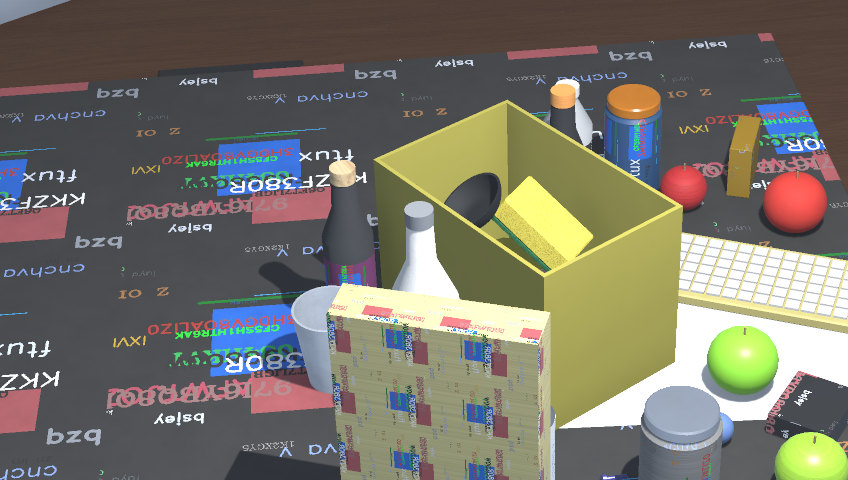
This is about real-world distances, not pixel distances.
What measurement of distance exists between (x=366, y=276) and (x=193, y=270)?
11.38 inches

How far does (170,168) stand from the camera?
2.49 m

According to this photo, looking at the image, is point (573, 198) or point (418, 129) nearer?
point (573, 198)

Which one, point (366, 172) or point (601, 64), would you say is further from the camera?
point (601, 64)

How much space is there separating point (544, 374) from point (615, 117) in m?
0.65

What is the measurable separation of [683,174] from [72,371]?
809mm

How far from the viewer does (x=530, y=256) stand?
215.6 cm

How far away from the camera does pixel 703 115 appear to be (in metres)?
2.54

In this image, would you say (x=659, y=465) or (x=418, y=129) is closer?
(x=659, y=465)

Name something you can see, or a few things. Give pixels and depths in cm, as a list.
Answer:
- jar (634,131): 230.2 cm

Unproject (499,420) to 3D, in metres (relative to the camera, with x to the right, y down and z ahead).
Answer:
(0.073, 0.175, 1.753)

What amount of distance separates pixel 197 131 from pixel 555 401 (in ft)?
2.65

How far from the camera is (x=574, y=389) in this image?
6.568 ft

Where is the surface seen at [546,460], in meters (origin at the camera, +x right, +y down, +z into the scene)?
(0.123, 0.221, 1.813)

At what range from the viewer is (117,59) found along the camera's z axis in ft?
13.09

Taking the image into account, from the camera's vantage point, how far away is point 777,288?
7.155 feet

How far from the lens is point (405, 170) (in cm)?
211.0

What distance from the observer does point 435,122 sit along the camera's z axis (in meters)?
2.56
